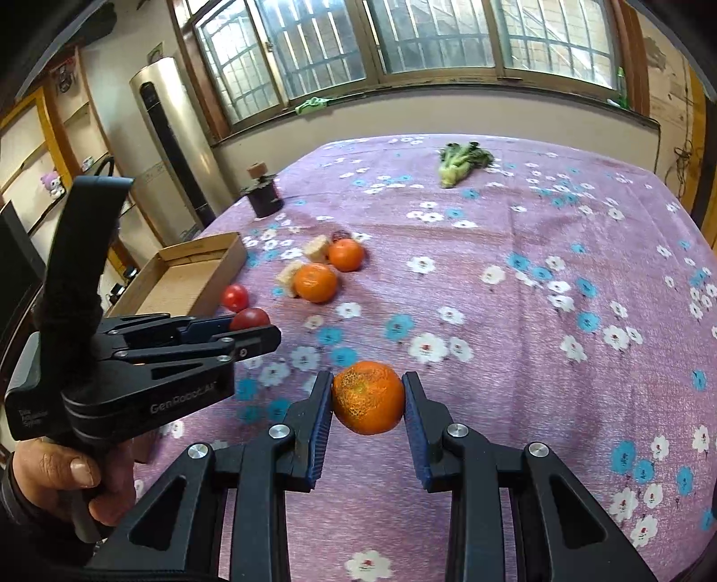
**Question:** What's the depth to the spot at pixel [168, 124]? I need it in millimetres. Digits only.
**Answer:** 1162

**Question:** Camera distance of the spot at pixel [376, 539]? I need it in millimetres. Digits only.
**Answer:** 114

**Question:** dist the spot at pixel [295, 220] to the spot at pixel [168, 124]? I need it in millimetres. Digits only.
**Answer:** 1803

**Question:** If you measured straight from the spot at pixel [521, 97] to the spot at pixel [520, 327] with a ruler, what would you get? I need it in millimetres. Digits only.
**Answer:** 1191

